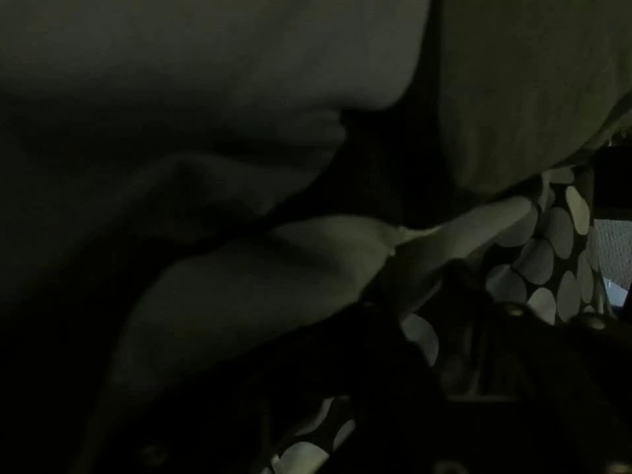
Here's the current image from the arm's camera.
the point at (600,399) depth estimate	8.6 cm
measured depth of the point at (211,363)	10.3 cm
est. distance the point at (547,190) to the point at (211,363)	37.8 cm
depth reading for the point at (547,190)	40.4 cm
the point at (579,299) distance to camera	40.5 cm
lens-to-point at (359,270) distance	12.3 cm
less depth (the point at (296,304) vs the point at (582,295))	The point at (296,304)
